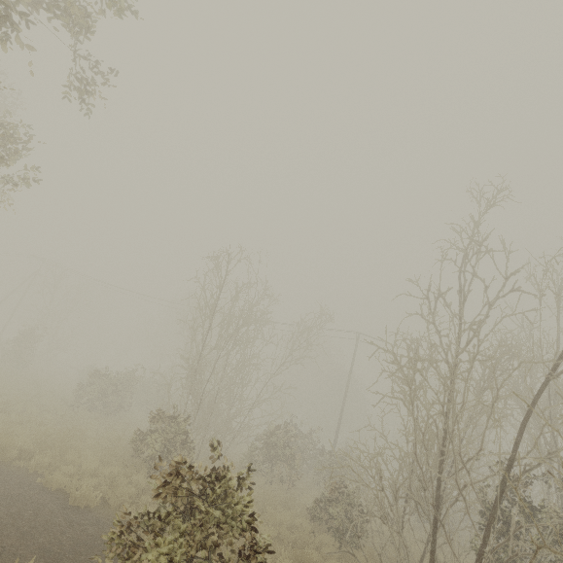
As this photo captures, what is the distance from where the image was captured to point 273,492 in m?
14.3

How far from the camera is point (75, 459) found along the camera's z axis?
10.1 m

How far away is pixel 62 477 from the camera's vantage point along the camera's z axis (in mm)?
9529

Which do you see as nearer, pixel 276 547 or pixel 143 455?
pixel 276 547

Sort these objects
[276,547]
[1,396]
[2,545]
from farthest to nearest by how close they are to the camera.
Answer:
[1,396], [276,547], [2,545]

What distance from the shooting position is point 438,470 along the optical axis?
7393 mm

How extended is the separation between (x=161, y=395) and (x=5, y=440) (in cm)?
1840

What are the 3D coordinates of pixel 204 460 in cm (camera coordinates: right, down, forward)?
(-400, 937, 1608)

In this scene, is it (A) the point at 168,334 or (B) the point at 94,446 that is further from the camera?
(A) the point at 168,334

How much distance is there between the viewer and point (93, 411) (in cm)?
1967

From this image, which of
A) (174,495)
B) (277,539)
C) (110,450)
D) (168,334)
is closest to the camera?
(174,495)

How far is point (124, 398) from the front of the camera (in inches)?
862

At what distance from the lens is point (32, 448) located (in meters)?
10.3

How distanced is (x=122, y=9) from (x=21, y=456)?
42.5ft

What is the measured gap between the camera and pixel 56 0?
254 inches

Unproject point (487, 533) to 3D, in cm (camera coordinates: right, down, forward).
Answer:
(408, 499, 608)

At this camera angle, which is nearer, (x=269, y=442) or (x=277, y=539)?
(x=277, y=539)

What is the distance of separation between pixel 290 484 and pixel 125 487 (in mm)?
9735

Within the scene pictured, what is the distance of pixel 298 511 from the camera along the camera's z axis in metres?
13.2

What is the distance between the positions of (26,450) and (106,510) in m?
4.14

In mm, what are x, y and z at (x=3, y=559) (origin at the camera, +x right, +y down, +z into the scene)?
(-5028, 5041, 5544)
